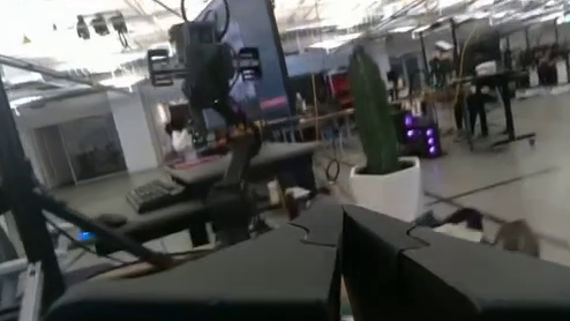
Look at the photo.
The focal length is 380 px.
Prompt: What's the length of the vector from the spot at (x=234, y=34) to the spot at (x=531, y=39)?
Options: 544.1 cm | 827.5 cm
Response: 544.1 cm

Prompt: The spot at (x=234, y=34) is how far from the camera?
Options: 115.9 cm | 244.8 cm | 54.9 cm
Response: 115.9 cm

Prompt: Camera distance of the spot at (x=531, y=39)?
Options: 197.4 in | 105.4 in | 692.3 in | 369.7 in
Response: 197.4 in

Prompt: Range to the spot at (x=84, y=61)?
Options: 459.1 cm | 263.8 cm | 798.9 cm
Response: 459.1 cm

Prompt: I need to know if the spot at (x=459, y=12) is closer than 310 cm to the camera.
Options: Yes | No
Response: No

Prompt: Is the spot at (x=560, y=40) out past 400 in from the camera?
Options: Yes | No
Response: No

